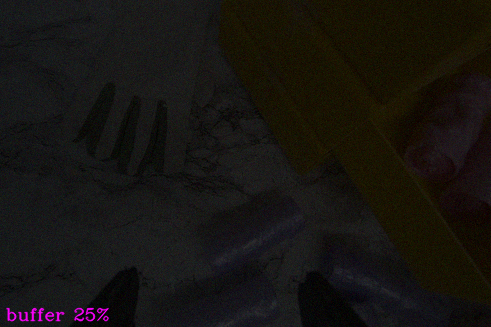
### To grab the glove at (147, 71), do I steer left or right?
left

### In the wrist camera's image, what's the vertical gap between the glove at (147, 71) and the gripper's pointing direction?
up: 0.010 meters

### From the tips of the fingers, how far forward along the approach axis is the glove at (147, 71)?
0.270 meters

